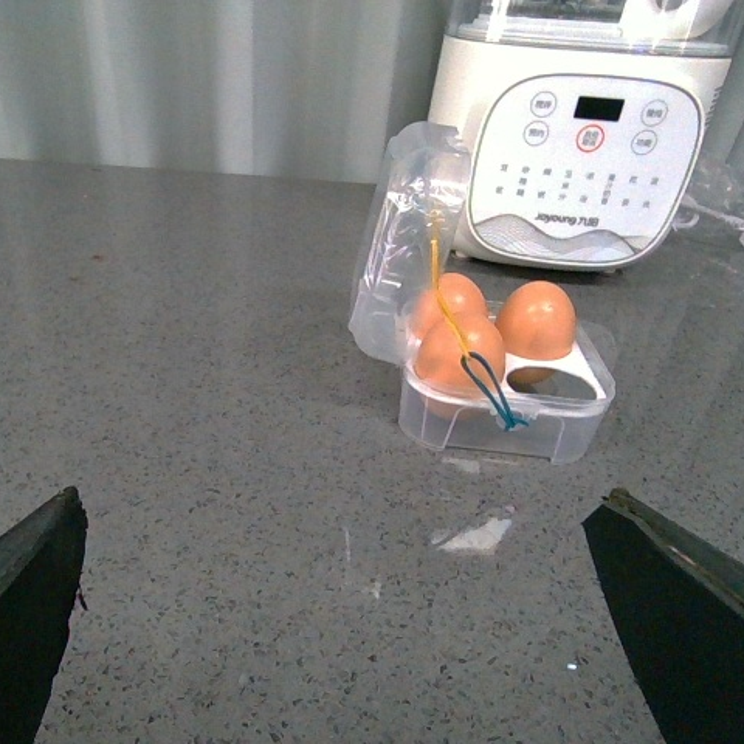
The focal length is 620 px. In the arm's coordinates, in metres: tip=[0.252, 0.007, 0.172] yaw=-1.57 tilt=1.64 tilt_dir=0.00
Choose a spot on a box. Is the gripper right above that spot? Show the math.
Box: at (513, 434)
Spot straight below the gripper: below the image
Error right in the image ≈ 0.108 m
Error up in the image ≈ 0.175 m
Image right, in the arm's axes = (cos(yaw), sin(yaw)) = (cos(-1.57), sin(-1.57)) = (0.001, -1.000)
Image up, in the arm's axes = (-sin(yaw), cos(yaw)) = (1.000, 0.001)
Move = error right * image right + error up * image up = 0.108 * (0.001, -1.000) + 0.175 * (1.000, 0.001) = (0.175, -0.108) m
New position = tip + move = (0.252, 0.007) + (0.175, -0.108) = (0.427, -0.101) m
Length of the move = sqrt(0.175^2 + (-0.108)^2) = 0.206 m
Lined up (within 0.02 m)? 0.206 >= 0.02, so no
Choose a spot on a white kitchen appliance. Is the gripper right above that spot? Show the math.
White kitchen appliance: at (577, 132)
Spot straight below the gripper: below the image
Error right in the image ≈ 0.203 m
Error up in the image ≈ 0.386 m
Image right, in the arm's axes = (cos(yaw), sin(yaw)) = (cos(-1.57), sin(-1.57)) = (0.001, -1.000)
Image up, in the arm's axes = (-sin(yaw), cos(yaw)) = (1.000, 0.001)
Move = error right * image right + error up * image up = 0.203 * (0.001, -1.000) + 0.386 * (1.000, 0.001) = (0.386, -0.203) m
New position = tip + move = (0.252, 0.007) + (0.386, -0.203) = (0.638, -0.196) m
Length of the move = sqrt(0.386^2 + (-0.203)^2) = 0.436 m
Lined up (within 0.02 m)? 0.436 >= 0.02, so no
